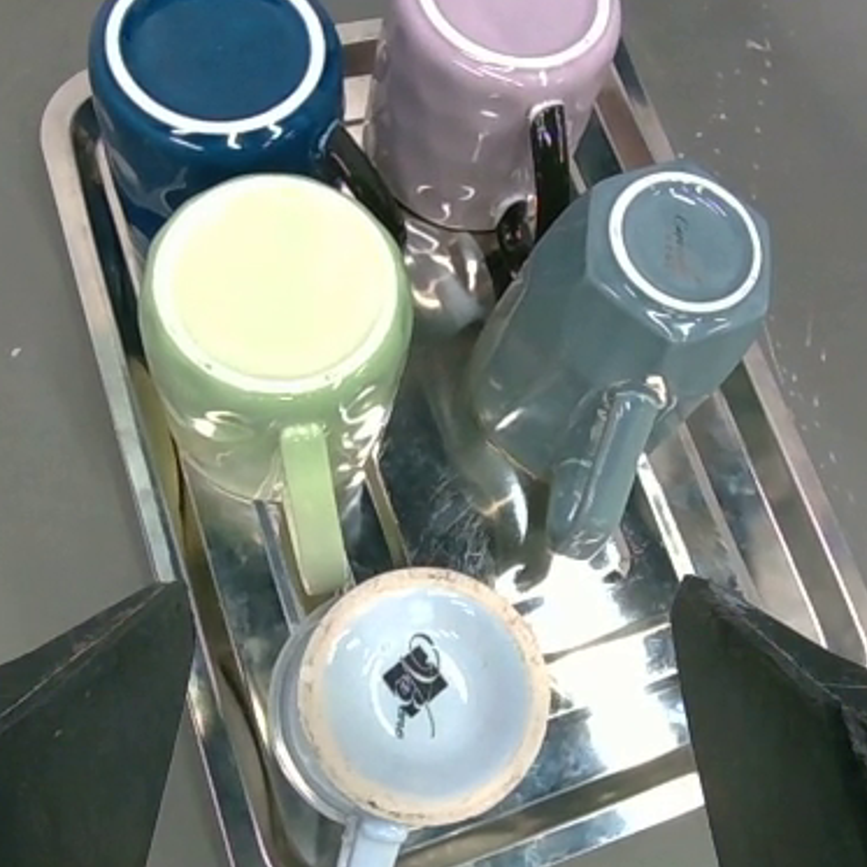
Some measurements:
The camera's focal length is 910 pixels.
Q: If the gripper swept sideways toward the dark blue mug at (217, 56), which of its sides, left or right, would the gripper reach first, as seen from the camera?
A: Right.
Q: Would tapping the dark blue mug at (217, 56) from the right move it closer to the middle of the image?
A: No.
